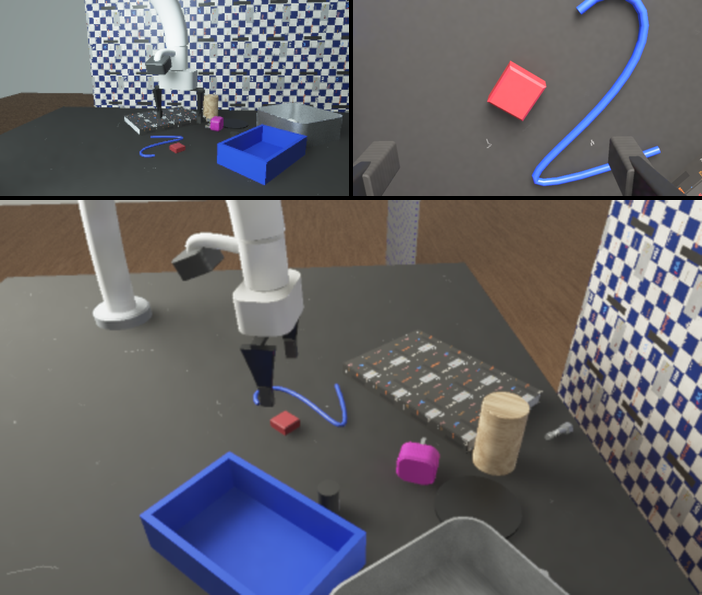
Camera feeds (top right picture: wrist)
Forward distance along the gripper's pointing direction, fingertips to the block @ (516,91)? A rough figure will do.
6 cm forward.
